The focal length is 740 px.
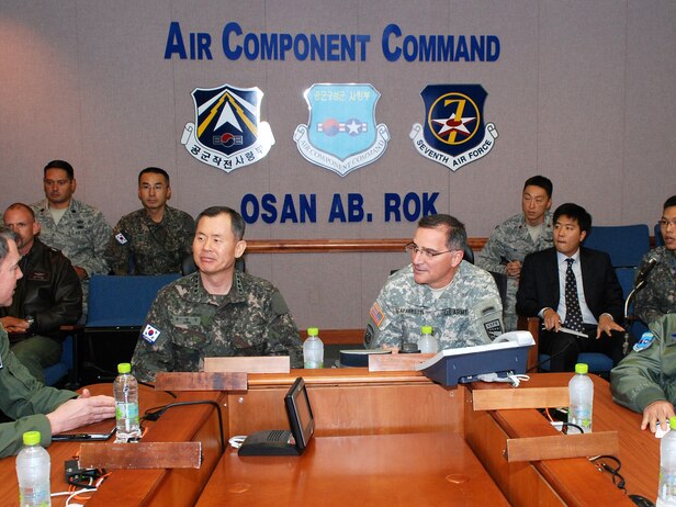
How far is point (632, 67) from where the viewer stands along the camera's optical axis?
20.1 feet

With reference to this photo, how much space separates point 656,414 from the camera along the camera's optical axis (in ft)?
6.80

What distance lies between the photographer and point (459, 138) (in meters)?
6.05

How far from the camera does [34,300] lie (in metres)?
4.06

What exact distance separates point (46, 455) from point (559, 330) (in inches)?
115

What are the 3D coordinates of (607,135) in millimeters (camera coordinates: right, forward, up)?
(2267, 6175, 993)

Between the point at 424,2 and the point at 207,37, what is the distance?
1750mm

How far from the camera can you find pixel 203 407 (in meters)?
2.09

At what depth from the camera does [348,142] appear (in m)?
6.00

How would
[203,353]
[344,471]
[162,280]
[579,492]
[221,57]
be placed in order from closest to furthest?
[579,492] < [344,471] < [203,353] < [162,280] < [221,57]

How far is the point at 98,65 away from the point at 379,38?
87.9 inches

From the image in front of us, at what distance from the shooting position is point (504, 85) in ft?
19.8

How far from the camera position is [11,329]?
379 cm

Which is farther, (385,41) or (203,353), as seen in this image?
(385,41)

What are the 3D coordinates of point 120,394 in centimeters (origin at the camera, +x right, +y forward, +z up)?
(-63, 215, -41)

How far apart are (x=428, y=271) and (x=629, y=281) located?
6.27ft

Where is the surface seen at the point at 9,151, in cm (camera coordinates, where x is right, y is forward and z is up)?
(-261, 588, 81)

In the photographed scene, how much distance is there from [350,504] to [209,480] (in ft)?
1.34

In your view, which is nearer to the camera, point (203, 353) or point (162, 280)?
point (203, 353)

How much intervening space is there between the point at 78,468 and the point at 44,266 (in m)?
2.62

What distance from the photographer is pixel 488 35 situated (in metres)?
5.97

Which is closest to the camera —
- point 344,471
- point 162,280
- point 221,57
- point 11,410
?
point 344,471

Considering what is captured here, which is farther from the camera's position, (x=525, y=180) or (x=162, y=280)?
(x=525, y=180)
